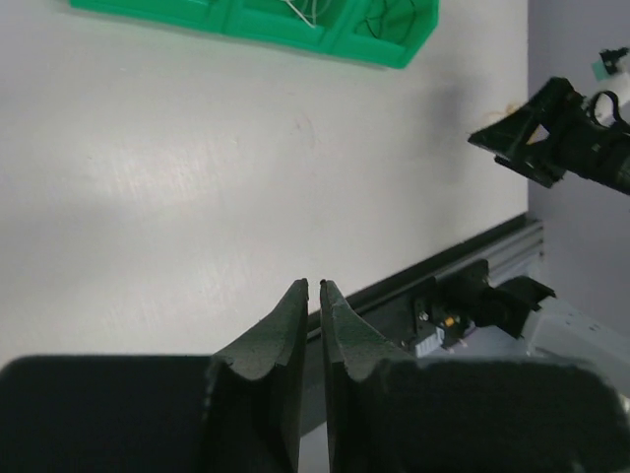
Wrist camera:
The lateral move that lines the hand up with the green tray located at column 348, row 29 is 3 centimeters to the right.
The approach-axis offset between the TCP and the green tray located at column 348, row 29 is 34 centimeters.
